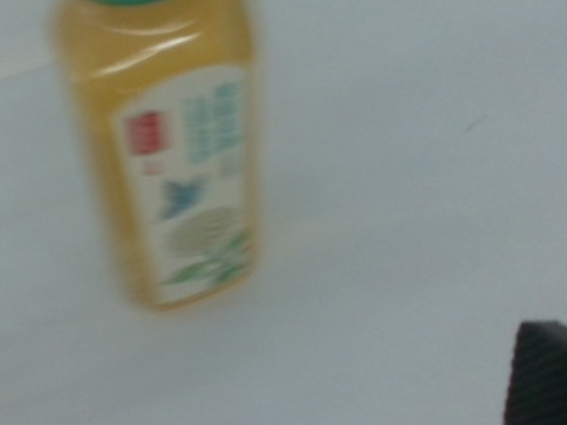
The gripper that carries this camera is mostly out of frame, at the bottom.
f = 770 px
The along-axis distance from the fingertips to the juice bottle works out to 13.0 cm.
The up/down offset of the juice bottle from the tool axis, in the end effector's frame, is 1.2 cm up.
Measured sideways from the fingers, the position of the juice bottle is 0.9 cm left.
